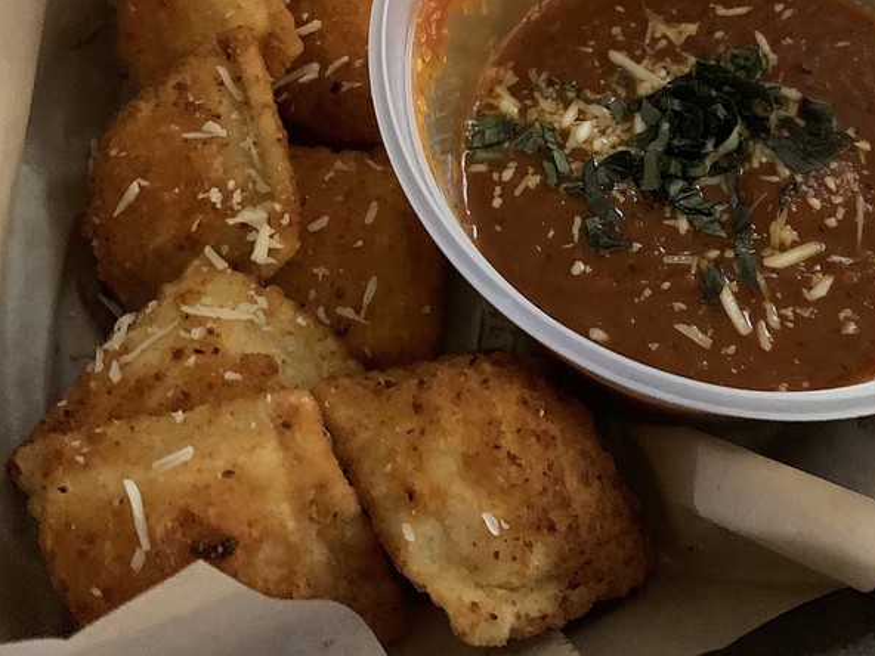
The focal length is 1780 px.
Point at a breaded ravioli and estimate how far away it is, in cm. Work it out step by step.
Location: (210, 510)
Edges: (39, 492), (370, 528)
Size in the image = √((370 − 39)² + (528 − 492)²) = 333 px
True size ≈ 4.7 cm
Distance from the camera = focal length × true size / size in the image = 1780 × 4.7 / 333 = 25.1 cm
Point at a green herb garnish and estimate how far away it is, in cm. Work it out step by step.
Location: (680, 151)
Edges: (476, 160), (852, 139)
Size in the image = √((852 − 476)² + (160 − 139)²) = 377 px
True size ≈ 6.1 cm
Distance from the camera = focal length × true size / size in the image = 1780 × 6.1 / 377 = 28.8 cm
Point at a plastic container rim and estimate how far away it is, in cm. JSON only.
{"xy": [654, 377], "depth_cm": 25.2}
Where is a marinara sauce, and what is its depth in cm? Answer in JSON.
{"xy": [757, 207], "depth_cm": 28.2}
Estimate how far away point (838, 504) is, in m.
0.25
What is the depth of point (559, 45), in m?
0.30
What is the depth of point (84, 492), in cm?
25.4
